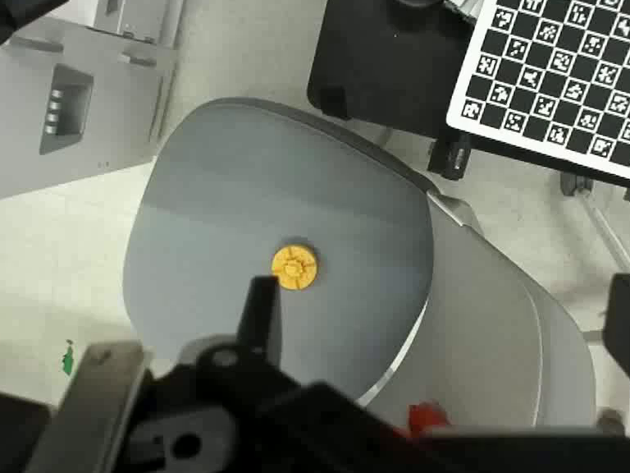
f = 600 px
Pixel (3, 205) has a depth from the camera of 154.6 centimetres.
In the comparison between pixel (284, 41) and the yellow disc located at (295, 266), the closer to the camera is the yellow disc located at (295, 266).
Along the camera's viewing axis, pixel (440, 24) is 61.8 centimetres out.
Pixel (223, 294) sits 100.9 centimetres from the camera.
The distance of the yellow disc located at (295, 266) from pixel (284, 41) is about 61.7 centimetres.
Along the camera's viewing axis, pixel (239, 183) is 98.4 centimetres out.
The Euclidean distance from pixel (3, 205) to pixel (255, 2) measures 81.1 centimetres.
